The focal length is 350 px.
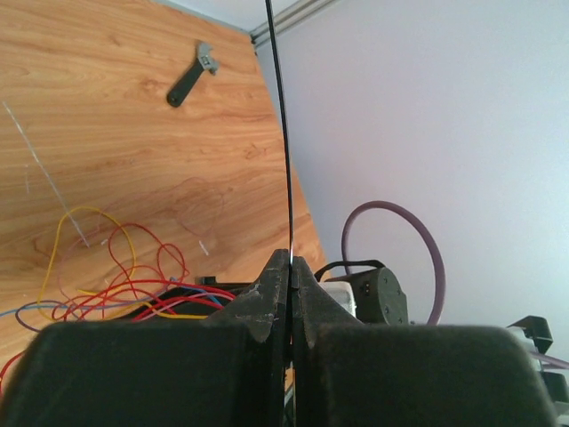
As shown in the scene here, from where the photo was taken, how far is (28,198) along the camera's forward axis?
34.7 cm

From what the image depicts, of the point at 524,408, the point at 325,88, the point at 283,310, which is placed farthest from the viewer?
the point at 325,88

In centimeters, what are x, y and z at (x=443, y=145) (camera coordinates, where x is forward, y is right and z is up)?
(74.3, 32.9, 15.3)

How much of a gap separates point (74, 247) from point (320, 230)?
624 mm

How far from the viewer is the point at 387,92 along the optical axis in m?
0.770

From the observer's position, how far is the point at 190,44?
0.629 metres

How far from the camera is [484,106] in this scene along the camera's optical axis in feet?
2.272

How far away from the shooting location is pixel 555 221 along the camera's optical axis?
68.2 centimetres

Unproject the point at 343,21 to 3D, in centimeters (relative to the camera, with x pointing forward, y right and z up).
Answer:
(77.9, 12.1, 44.1)

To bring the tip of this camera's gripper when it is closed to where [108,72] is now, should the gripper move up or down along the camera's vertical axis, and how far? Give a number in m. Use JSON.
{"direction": "up", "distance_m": 0.213}

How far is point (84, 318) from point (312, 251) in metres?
0.540

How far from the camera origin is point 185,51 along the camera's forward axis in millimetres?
612

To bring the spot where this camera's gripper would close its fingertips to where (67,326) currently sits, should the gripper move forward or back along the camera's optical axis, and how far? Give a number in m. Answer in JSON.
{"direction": "back", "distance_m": 0.115}

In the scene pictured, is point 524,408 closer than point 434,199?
Yes

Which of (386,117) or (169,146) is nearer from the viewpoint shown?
(169,146)

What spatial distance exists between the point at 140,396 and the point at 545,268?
0.870 meters

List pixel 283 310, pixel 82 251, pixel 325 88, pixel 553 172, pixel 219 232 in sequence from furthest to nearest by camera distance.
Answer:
pixel 325 88
pixel 553 172
pixel 219 232
pixel 82 251
pixel 283 310

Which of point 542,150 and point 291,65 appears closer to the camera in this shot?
point 542,150

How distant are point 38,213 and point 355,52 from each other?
0.696 metres

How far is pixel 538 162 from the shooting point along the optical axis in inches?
26.52

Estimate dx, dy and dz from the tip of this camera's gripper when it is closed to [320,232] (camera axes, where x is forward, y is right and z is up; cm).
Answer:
(76.5, 8.1, -2.3)

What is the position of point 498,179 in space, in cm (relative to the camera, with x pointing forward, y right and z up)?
(71.0, 43.0, 7.7)

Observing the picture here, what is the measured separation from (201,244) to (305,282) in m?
0.449

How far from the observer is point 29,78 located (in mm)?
377

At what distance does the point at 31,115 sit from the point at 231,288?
0.298 meters

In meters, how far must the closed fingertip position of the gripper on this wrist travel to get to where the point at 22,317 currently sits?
0.311

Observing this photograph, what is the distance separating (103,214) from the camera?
411 millimetres
